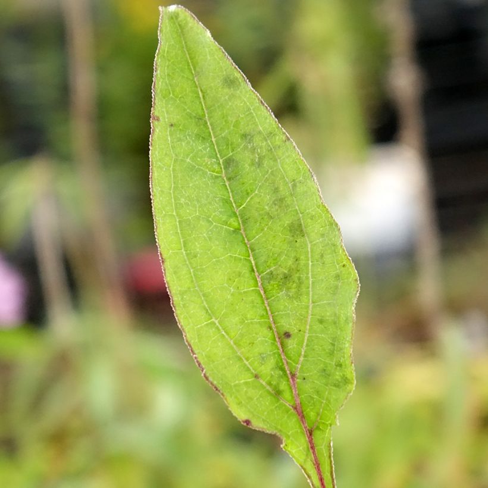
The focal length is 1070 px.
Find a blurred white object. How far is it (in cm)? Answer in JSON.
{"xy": [375, 201], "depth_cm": 128.8}
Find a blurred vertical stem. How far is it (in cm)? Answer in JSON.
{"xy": [49, 249], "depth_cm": 82.6}
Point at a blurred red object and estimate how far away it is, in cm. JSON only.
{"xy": [145, 274], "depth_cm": 118.0}
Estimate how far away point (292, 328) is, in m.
0.503
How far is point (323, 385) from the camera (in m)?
0.506
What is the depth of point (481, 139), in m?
1.322
